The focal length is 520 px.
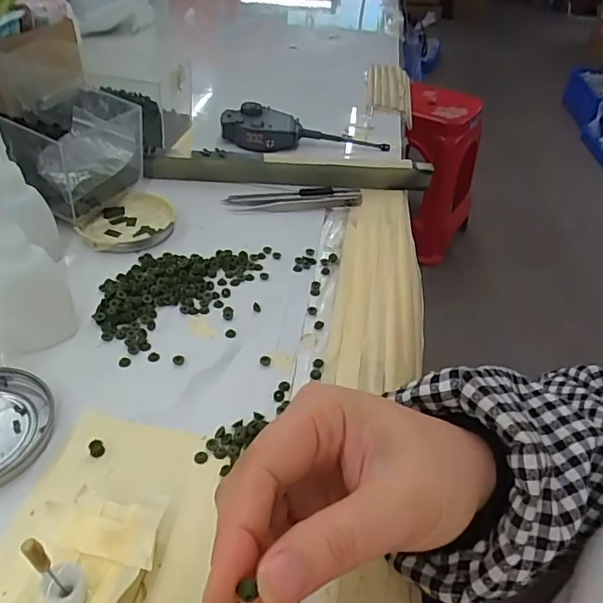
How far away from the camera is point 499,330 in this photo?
1657mm

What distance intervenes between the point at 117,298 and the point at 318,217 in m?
0.200

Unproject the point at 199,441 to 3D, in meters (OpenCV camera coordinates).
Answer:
(-0.057, 0.078, 0.289)

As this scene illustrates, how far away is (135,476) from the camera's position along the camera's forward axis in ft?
0.892

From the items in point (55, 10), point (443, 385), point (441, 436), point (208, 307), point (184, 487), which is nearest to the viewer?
point (441, 436)

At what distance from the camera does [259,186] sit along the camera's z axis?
1.650 feet

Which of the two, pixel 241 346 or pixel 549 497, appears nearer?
pixel 549 497

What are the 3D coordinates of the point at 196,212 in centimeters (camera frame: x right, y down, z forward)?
(-9.3, -7.9, 45.7)

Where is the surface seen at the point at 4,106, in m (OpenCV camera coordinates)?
(-0.298, -0.195, 0.519)

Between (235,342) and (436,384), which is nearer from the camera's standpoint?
(436,384)

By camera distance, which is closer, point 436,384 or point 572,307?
point 436,384

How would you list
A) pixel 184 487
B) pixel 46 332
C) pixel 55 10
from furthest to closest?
1. pixel 55 10
2. pixel 46 332
3. pixel 184 487

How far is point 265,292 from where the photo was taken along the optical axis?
15.41 inches

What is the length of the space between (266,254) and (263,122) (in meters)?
0.203

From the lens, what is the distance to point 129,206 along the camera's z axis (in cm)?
46.2

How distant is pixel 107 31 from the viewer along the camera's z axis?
0.869 metres

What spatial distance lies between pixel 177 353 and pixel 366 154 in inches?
14.17

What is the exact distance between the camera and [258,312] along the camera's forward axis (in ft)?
1.222

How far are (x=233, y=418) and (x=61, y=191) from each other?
0.783ft

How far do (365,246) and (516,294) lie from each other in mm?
1329

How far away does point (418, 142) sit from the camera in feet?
4.872

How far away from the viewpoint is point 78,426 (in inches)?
11.41

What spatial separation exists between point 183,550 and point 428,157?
4.912ft
